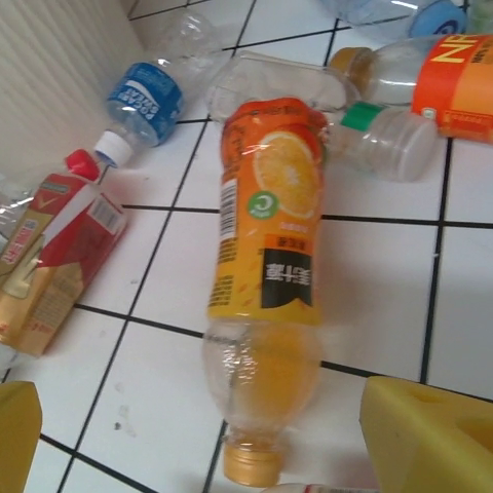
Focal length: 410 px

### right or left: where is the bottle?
left

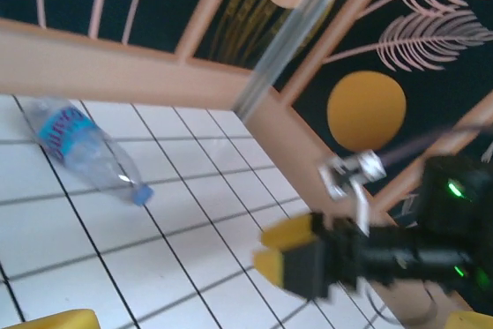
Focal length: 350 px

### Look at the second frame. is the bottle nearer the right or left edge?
left

